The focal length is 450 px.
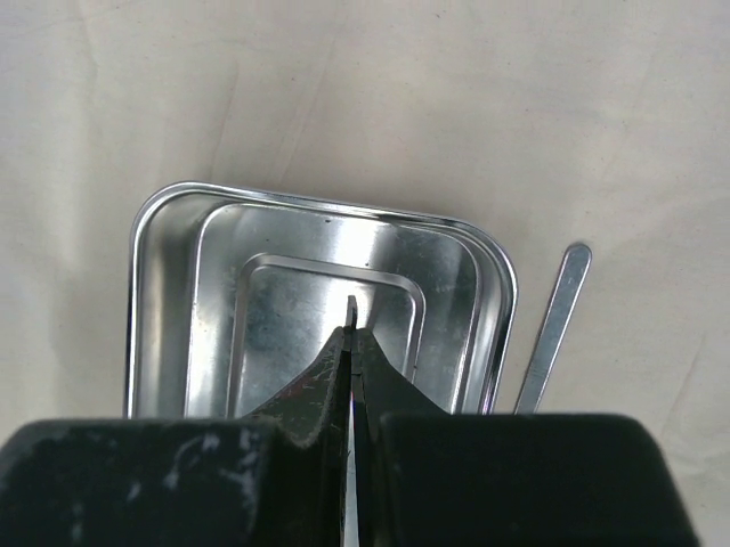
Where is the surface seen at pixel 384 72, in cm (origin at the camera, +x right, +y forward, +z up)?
(0.9, 20.4, 9.4)

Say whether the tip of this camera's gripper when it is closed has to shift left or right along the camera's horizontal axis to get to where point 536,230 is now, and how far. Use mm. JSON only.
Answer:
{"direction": "right", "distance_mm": 83}

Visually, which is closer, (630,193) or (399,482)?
(399,482)

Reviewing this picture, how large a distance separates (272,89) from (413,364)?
0.493 feet

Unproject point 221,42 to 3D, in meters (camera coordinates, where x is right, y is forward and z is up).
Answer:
(-0.068, 0.212, 0.112)

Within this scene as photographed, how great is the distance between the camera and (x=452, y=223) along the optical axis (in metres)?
0.173

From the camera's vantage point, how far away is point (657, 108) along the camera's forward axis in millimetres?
193

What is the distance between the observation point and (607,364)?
0.212m

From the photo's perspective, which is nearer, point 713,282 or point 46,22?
point 713,282

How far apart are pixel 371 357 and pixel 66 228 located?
20.6 centimetres

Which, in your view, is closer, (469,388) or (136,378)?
(136,378)

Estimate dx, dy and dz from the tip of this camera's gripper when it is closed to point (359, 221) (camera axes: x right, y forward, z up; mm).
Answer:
(1, 68, 47)

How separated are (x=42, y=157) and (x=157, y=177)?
0.214 ft

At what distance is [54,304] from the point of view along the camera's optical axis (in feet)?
0.797

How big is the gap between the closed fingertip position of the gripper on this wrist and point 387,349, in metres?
0.079

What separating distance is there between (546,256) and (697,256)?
66 mm

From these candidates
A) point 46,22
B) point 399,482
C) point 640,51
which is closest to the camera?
point 399,482

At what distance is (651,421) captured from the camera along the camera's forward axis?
213 millimetres

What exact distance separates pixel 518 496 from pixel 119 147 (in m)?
0.251

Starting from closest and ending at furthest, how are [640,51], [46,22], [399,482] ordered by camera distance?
[399,482] < [640,51] < [46,22]

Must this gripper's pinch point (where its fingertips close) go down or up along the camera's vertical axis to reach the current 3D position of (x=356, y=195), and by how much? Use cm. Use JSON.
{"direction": "up", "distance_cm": 5.9}

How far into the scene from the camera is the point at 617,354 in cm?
21.0

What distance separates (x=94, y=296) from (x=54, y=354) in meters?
0.044

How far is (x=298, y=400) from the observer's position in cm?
8.6

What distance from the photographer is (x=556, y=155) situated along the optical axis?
0.200 metres

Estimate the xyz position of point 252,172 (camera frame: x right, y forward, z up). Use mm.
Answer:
(-55, 219, 51)

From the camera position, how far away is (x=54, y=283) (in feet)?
0.790
